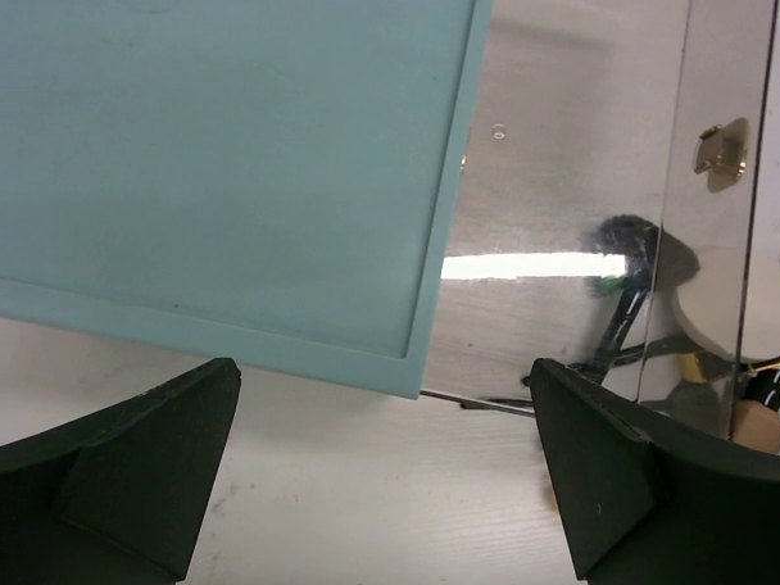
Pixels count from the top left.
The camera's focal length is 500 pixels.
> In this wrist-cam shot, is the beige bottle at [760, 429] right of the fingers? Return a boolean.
True
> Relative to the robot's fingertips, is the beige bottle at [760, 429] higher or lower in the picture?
The beige bottle at [760, 429] is lower in the picture.
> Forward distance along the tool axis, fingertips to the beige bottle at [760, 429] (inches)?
2.9 inches more.
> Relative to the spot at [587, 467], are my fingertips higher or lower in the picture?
In the picture, the fingertips appear higher than the spot at [587, 467].
